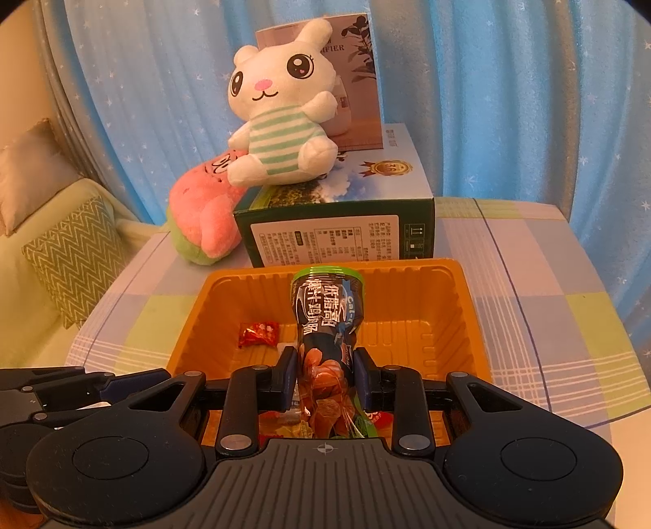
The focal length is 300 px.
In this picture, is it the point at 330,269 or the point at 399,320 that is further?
the point at 399,320

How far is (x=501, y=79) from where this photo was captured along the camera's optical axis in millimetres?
401

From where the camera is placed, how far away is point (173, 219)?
411 millimetres

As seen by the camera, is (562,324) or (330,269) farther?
(562,324)

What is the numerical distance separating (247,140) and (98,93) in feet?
3.476

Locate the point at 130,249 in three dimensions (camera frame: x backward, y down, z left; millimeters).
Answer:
(-1072, -135, 800)

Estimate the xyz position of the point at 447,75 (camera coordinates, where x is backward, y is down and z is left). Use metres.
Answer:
(-0.401, -0.353, -0.211)

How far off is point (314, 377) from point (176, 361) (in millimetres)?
188

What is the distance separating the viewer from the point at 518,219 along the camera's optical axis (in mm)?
422

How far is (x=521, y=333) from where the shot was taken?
11.16 inches

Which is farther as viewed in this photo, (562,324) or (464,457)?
(562,324)

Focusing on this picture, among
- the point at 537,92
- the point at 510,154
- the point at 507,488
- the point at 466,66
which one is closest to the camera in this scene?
the point at 507,488

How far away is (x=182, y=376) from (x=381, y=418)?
0.622ft

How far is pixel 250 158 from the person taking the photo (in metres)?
0.285

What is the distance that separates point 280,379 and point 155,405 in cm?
4.3

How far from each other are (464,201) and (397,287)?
0.933 feet

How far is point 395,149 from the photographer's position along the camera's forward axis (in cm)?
36.3

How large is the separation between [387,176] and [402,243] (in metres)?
0.073

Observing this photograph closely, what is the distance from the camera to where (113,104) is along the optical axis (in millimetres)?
777

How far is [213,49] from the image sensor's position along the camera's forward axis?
1.646 feet

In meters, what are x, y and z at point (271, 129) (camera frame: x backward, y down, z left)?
(-0.272, -0.151, 0.052)

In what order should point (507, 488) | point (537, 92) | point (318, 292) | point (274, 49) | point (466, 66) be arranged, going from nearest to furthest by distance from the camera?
point (507, 488), point (318, 292), point (274, 49), point (537, 92), point (466, 66)

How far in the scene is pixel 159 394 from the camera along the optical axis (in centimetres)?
7.4
